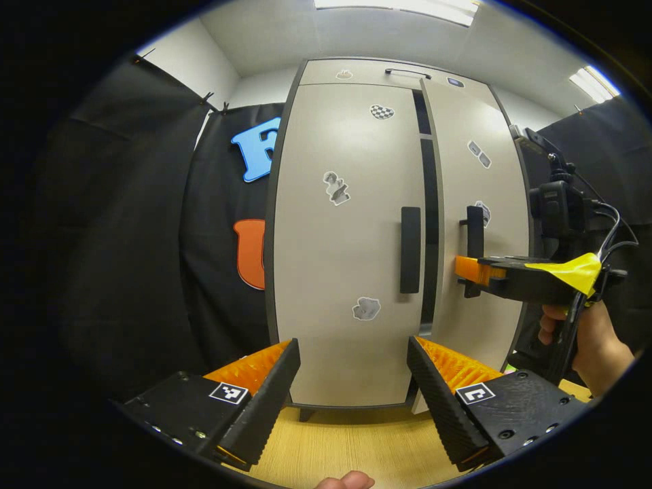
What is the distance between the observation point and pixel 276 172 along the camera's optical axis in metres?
0.326

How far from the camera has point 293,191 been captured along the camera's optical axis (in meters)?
0.329

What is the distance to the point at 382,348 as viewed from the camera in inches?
12.72

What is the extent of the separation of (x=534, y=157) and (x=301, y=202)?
1.235 m

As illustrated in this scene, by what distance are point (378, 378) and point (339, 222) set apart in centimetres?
33.0

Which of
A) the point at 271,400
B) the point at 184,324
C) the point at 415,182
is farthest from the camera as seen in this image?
the point at 184,324

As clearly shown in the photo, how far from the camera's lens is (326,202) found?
0.328 metres

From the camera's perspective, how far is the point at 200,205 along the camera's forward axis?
69.5cm

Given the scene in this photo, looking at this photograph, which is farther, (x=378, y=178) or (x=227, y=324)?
(x=227, y=324)

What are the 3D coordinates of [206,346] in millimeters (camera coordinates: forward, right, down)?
(666, -482, 433)

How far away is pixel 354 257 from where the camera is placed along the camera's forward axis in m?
0.325

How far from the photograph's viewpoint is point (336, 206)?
12.89 inches

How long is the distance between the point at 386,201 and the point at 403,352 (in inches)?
11.67

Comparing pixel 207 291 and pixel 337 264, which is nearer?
pixel 337 264

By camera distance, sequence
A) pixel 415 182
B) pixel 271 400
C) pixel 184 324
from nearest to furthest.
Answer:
pixel 271 400 → pixel 415 182 → pixel 184 324

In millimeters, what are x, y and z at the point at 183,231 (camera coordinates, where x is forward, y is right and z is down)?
(681, -533, -53)

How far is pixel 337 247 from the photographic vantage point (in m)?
0.327

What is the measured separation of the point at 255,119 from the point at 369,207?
770mm

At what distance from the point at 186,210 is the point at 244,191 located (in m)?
0.247

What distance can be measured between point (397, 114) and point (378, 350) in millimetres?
488

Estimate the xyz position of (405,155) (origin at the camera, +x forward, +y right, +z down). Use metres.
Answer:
(0.319, 0.129, -0.171)

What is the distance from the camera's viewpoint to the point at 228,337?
67.2cm

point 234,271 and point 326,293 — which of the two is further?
point 234,271
